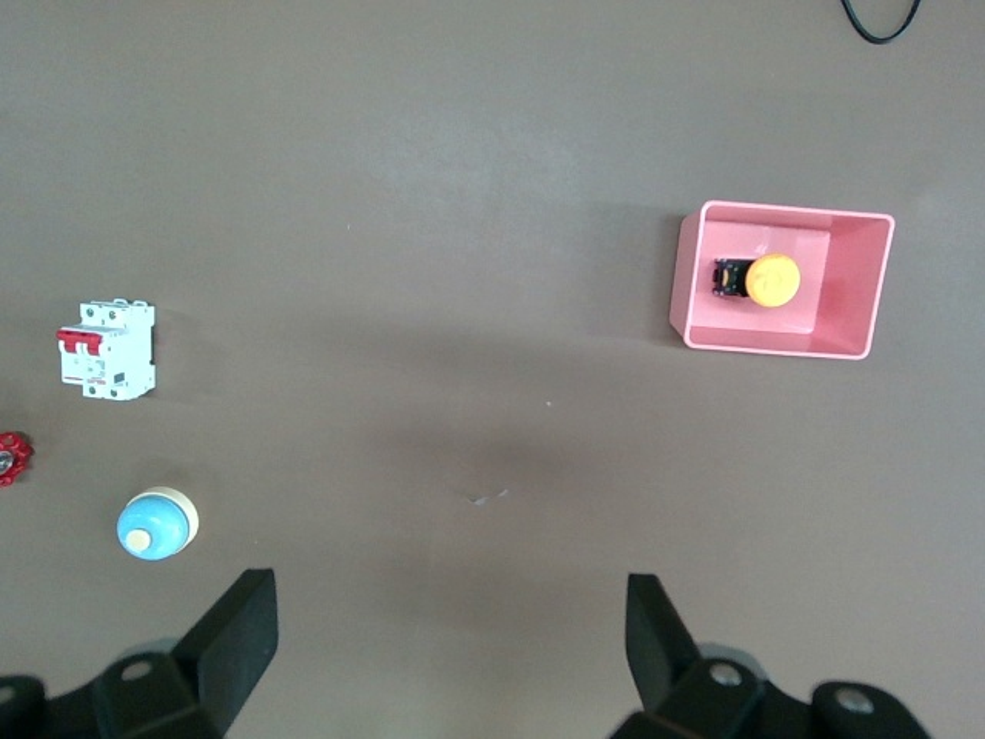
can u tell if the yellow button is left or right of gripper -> right
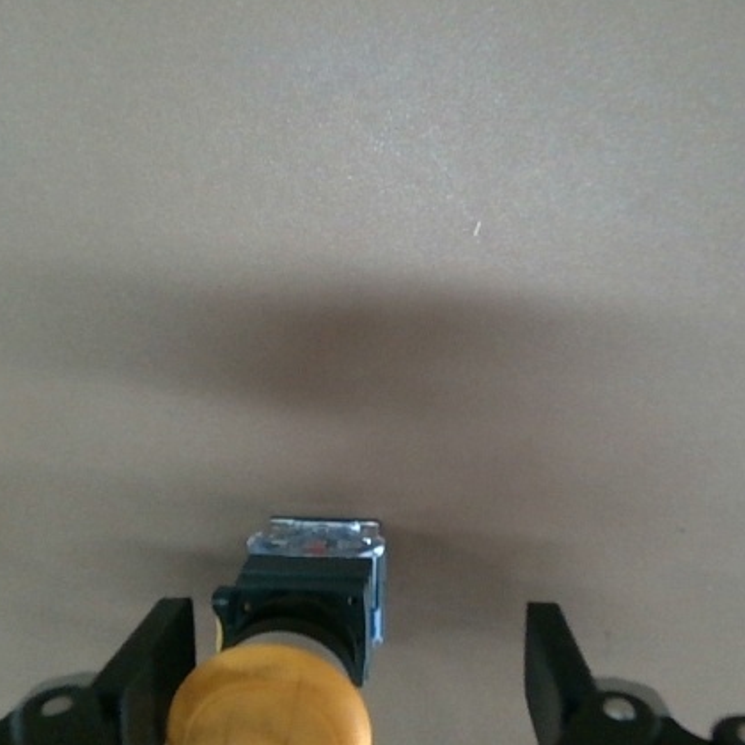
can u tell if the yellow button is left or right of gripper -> left
